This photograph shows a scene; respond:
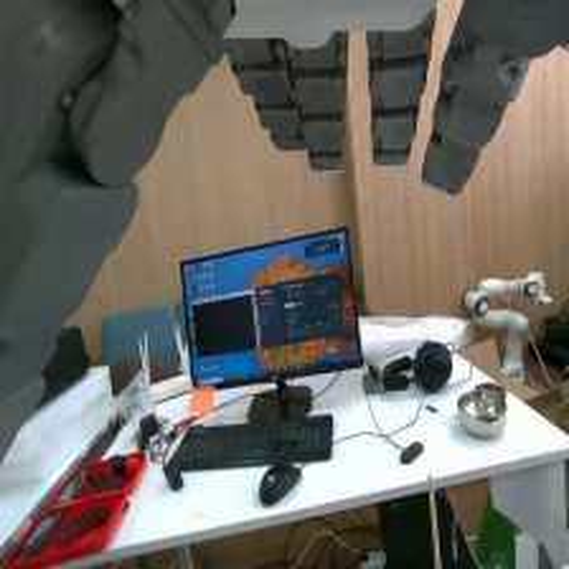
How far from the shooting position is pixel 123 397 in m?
1.11

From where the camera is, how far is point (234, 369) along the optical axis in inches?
43.41

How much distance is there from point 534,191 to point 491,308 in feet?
2.54

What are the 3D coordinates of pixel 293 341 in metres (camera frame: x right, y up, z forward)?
(0.016, -0.136, 1.079)

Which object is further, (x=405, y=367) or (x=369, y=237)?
(x=369, y=237)

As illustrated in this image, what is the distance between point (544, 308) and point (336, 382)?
2.44m

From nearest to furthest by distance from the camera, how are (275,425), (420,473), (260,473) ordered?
(420,473)
(260,473)
(275,425)

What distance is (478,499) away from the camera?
5.507 ft

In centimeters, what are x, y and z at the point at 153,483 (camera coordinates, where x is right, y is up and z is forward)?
(-34.6, -38.9, 88.9)

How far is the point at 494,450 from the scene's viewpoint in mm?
762

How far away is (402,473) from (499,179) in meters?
2.51

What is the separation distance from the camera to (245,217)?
2.78 metres

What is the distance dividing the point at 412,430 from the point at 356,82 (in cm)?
207.0

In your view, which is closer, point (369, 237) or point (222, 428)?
point (222, 428)

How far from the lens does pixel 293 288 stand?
1.08 metres

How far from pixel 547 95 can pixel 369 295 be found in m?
1.76

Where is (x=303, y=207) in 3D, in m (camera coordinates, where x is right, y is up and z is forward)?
(0.121, 0.457, 2.775)

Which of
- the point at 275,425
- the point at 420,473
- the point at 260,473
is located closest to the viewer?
the point at 420,473

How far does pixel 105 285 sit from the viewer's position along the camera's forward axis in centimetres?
281.4

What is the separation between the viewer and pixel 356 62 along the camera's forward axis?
243.1cm

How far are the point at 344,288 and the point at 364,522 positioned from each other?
110.5cm

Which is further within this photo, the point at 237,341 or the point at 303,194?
the point at 303,194

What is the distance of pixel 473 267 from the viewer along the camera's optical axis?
2687mm
